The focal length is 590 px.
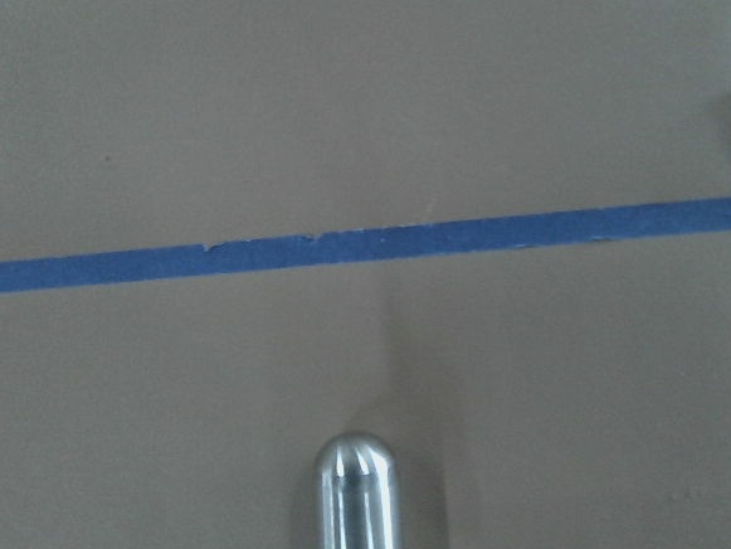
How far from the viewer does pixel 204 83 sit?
7.20 inches

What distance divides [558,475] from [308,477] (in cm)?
7.5

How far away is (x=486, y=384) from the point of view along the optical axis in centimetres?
17.6

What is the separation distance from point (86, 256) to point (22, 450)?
6.5 centimetres

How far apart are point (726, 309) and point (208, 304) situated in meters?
0.156

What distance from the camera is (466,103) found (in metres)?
0.179

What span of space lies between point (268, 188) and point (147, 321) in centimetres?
5.6

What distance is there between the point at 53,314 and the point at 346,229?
0.315 feet

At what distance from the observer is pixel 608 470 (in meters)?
0.174

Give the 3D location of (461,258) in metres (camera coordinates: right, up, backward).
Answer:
(0.029, 0.005, -0.178)

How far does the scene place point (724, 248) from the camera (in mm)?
174

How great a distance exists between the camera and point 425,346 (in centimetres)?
17.8

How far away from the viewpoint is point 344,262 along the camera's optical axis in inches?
7.07

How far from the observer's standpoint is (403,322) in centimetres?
17.8

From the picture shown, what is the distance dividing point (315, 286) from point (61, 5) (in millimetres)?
120

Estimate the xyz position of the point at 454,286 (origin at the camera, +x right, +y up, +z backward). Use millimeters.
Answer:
(27, -4, -178)

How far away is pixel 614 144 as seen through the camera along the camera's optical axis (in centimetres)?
17.6

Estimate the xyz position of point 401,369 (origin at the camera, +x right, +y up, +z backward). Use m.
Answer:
(0.011, -0.029, -0.178)
